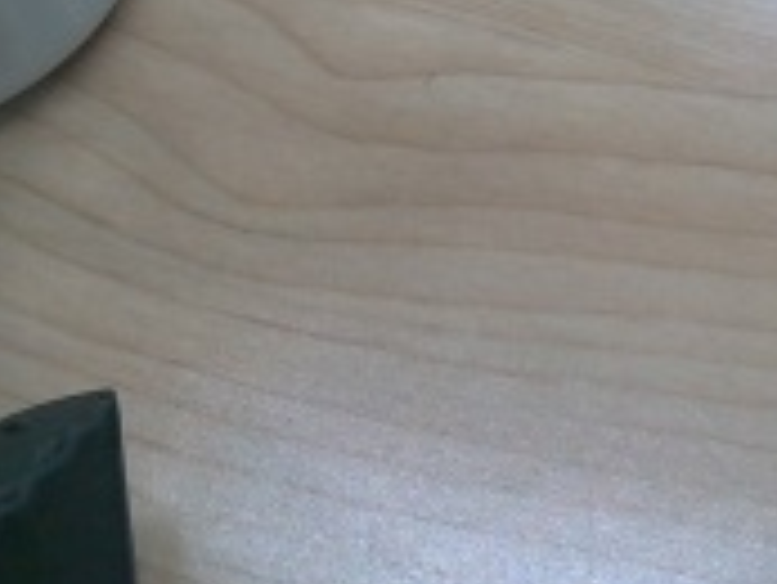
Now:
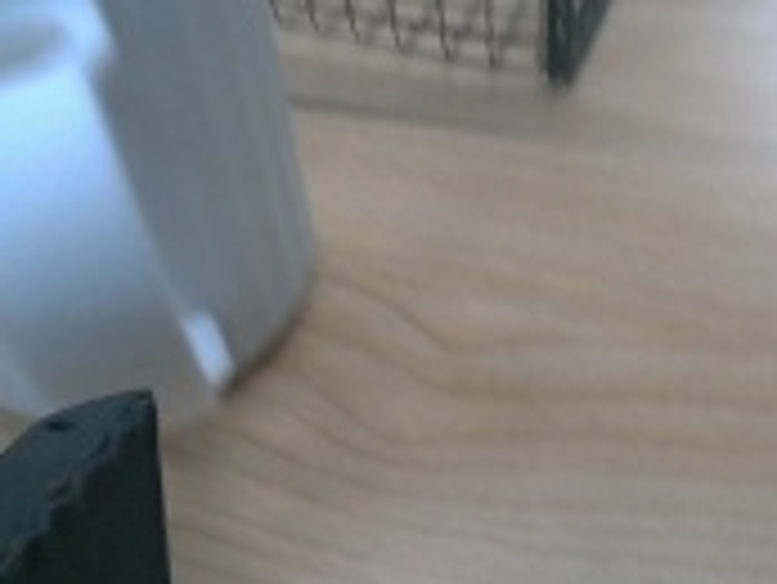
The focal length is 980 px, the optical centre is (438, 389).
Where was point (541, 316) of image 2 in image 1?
[471, 34]
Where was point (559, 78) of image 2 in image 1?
out of view
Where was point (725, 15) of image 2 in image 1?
out of view
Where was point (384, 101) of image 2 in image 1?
out of view
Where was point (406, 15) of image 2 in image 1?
out of view
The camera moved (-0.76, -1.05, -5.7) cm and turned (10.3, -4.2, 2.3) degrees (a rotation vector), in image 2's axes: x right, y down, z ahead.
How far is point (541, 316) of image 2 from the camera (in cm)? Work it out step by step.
In image 1: (471, 34)
Lens distortion: small
Corrected for the turn = (471, 34) rotated by (-10.3, 4.2, -2.3) degrees = (530, 220)
Disparity in y = 220 - 316 = -96 px
Pixels from centre = 220 - 389 = -169 px
Depth = (focal length * move down - pixels from centre * move ahead) / disparity = (980 * (-1.05) - (-169) * (-5.7)) / (-96) = (-1029 - 963.3) / (-96) = -1992.3 / (-96) = 20.8 cm
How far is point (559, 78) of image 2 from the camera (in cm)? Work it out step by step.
In image 1: out of view, so can't triangulate
Depth by eye ≈ 25.5 cm
